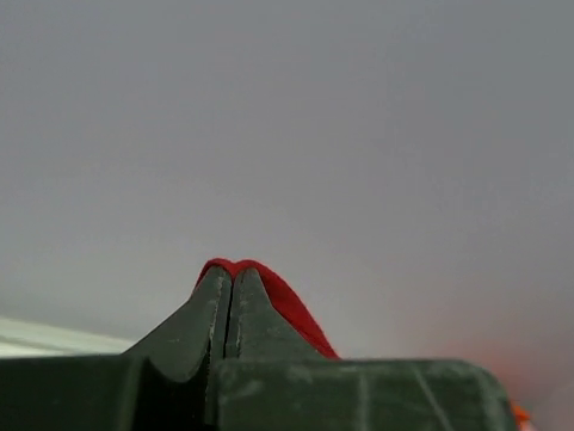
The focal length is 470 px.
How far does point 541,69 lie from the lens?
0.473 metres

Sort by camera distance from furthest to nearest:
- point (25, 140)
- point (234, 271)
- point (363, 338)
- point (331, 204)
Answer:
point (363, 338), point (331, 204), point (25, 140), point (234, 271)

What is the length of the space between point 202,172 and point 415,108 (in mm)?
236

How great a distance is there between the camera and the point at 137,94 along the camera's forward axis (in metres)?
0.447

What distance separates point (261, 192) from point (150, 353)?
472 millimetres

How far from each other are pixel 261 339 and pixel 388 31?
40.6 centimetres

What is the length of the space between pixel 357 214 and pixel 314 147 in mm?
117

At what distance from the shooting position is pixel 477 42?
1.464 ft

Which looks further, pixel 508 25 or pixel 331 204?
pixel 331 204

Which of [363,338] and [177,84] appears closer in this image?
[177,84]

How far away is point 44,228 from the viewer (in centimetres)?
55.2

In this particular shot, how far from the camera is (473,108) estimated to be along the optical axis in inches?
19.49

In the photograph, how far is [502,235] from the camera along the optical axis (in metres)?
0.634

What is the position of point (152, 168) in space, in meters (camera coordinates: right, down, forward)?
(-0.149, -0.051, 0.508)

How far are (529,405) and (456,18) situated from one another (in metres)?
0.868

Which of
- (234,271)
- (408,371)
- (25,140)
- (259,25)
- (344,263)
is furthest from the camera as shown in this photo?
(344,263)

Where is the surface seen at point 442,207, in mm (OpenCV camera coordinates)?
(190, -10, 588)

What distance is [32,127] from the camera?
0.458 metres

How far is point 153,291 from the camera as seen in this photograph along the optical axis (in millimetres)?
649

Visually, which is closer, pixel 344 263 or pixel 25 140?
pixel 25 140

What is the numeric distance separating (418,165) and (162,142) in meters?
0.285

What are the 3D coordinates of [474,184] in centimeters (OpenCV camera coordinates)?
(22.1, -3.7, 56.8)

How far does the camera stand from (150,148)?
490 mm
